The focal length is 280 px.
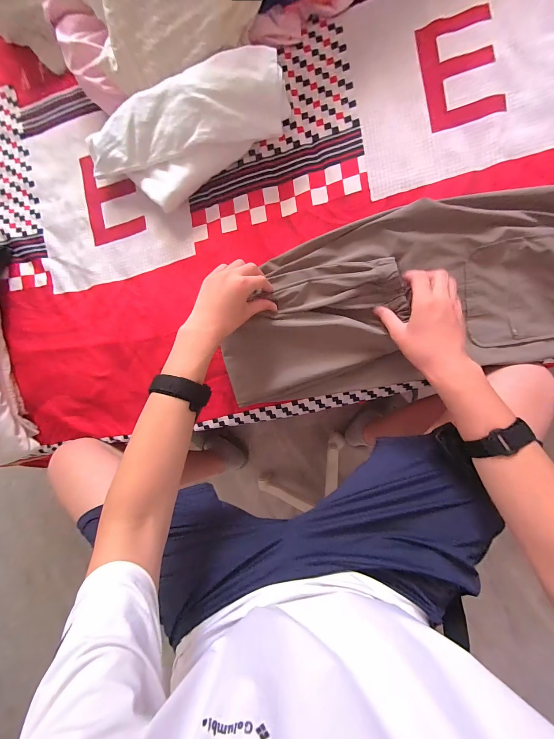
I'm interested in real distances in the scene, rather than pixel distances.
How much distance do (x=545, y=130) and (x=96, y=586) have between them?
773mm

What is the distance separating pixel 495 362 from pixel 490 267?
14.1cm

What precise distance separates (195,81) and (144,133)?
109 mm

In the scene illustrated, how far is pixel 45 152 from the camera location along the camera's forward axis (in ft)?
1.704

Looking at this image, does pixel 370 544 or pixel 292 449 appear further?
pixel 292 449

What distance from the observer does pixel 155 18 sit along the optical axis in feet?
1.297

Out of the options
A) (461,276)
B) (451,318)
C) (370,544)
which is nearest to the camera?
(451,318)

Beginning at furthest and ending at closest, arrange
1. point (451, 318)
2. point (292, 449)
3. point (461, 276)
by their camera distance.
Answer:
point (292, 449), point (461, 276), point (451, 318)

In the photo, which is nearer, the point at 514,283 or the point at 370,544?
the point at 370,544

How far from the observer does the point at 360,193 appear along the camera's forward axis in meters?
0.446

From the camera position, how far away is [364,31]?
442 mm

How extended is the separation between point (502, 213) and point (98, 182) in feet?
2.152

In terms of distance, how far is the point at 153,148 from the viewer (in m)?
0.444

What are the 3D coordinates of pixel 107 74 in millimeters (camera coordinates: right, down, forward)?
(-251, -438, 420)

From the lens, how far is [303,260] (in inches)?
18.16

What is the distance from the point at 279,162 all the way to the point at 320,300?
0.246m

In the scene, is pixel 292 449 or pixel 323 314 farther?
pixel 292 449

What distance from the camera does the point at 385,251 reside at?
430 mm

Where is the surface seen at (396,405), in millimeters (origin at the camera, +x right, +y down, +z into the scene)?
(334, 99, 791)

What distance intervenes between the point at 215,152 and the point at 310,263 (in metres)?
0.228

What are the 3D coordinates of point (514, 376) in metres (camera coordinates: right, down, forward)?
(0.344, 0.010, 0.410)

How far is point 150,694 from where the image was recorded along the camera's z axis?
0.644 ft

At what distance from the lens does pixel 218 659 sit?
0.241m
